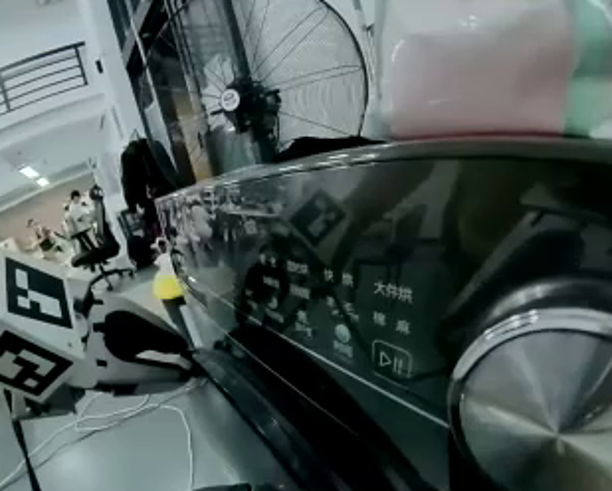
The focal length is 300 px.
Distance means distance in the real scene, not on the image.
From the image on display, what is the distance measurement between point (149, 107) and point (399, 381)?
13.993 feet

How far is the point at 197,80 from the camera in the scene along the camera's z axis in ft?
7.851

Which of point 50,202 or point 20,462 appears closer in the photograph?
point 20,462

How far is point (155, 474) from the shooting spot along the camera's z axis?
0.750 meters

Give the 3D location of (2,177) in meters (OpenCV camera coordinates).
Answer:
(-4.754, -1.519, 3.562)

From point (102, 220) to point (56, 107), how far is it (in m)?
2.378

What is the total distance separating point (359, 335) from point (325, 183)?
65 millimetres

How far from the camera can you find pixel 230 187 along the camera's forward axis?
18.1 cm

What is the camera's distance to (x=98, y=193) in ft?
10.080

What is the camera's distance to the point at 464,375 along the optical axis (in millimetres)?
74

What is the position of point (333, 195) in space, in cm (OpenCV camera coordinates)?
(1.1, -1.9, 11.9)

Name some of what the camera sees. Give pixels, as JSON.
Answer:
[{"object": "silver dial", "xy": [571, 400]}]

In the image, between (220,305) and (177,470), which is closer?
(220,305)

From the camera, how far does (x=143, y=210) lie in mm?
3105

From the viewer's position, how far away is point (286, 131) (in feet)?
3.763

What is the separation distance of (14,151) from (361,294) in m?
5.835

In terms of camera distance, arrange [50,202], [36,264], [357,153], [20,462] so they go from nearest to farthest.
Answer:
[357,153]
[36,264]
[20,462]
[50,202]

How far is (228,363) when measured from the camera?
0.247m
